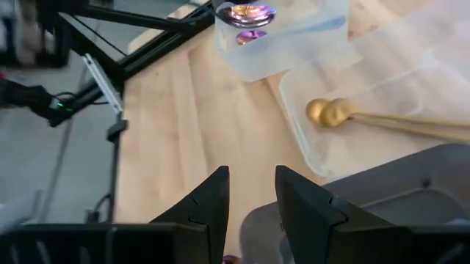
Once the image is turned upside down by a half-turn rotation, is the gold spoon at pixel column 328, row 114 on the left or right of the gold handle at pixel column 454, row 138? Right
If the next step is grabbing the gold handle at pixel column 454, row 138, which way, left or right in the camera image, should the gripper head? Right
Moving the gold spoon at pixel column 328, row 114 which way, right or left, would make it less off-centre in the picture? Left
